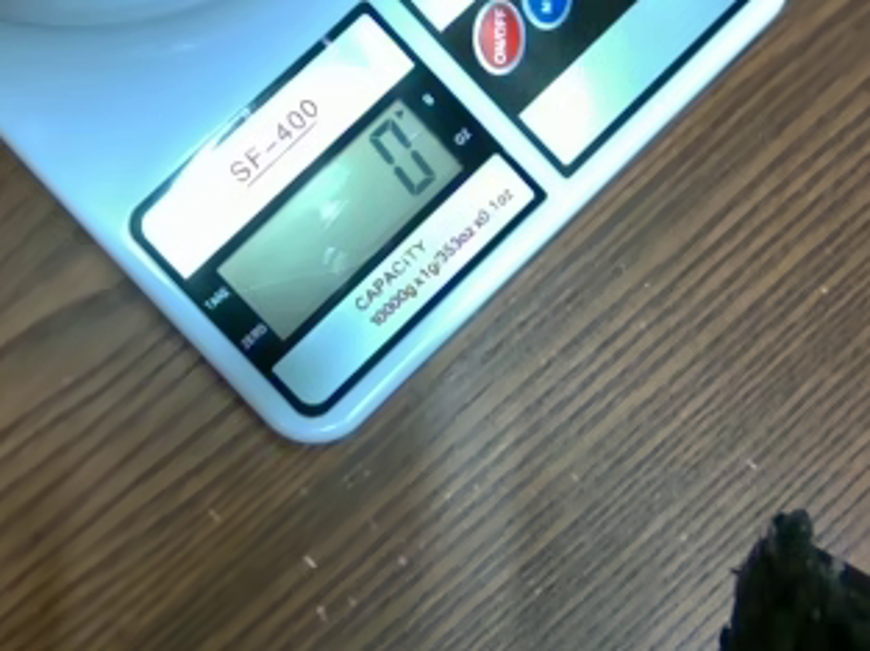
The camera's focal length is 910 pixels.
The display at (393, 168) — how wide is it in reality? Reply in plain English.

Around 20 millimeters, I'd say.

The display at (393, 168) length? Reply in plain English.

Around 51 millimeters long.

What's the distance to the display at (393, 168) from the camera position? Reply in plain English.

Estimated at 184 millimeters.

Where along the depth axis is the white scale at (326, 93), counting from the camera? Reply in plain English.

The depth is 184 millimeters.

